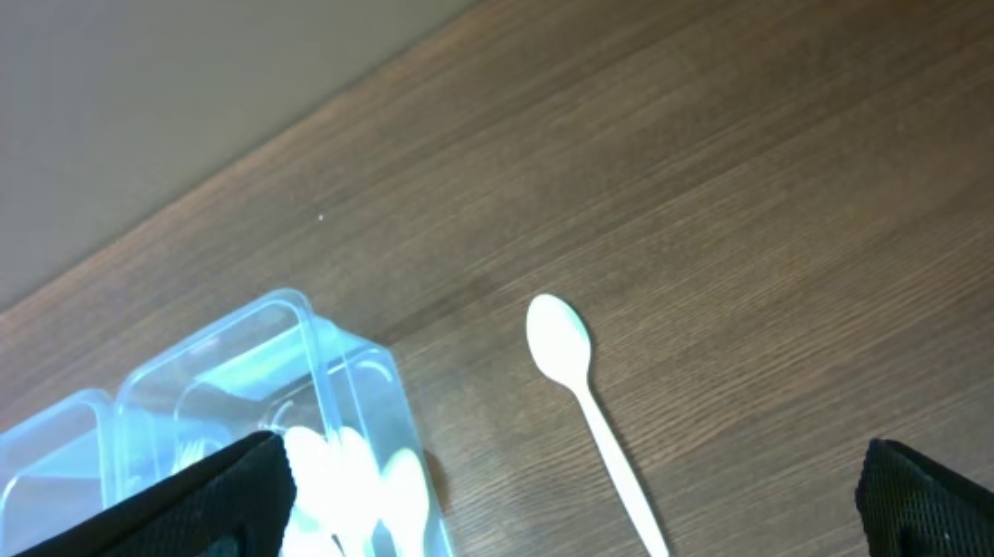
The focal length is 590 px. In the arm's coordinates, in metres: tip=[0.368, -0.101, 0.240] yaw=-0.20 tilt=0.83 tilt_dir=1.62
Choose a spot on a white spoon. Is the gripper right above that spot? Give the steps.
White spoon: at (404, 494)
Where the gripper would land: (693, 474)
Offset right in the image: about -0.173 m
Offset up in the image: about -0.015 m
Image right, in the arm's axes = (cos(yaw), sin(yaw)) = (cos(-0.20), sin(-0.20)) = (0.980, -0.199)
Image up, in the arm's axes = (-sin(yaw), cos(yaw)) = (0.199, 0.980)
Move = offset right * image right + offset up * image up = -0.173 * (0.980, -0.199) + (-0.015) * (0.199, 0.980) = (-0.173, 0.020) m
Target = tip + move = (0.368, -0.101) + (-0.173, 0.020) = (0.195, -0.081) m
Length of the move = sqrt((-0.173)^2 + 0.020^2) = 0.174 m
Lined up (within 0.02 m)? 0.174 >= 0.02, so no
